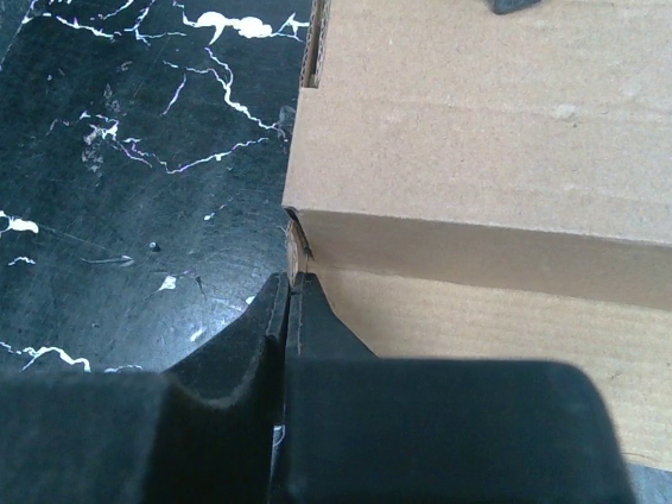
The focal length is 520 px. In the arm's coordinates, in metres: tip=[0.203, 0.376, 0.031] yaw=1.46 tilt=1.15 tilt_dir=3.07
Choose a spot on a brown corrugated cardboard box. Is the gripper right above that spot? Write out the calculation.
Brown corrugated cardboard box: pixel (552, 183)
Spot straight below the gripper: (295, 291)
Error right in the picture ≈ 0.063 m
Error up in the picture ≈ 0.015 m
Picture right, in the arm's axes = (cos(yaw), sin(yaw)) = (cos(1.46), sin(1.46)) = (0.111, 0.994)
Picture up, in the arm's axes = (-sin(yaw), cos(yaw)) = (-0.994, 0.111)
Move = error right × picture right + error up × picture up = 0.063 × (0.111, 0.994) + 0.015 × (-0.994, 0.111) = (-0.008, 0.064) m
New position = tip + move = (0.203, 0.376) + (-0.008, 0.064) = (0.195, 0.440) m
Length of the move = √((-0.008)² + 0.064²) = 0.064 m
Lined up (within 0.02 m)? 0.064 ≥ 0.02, so no
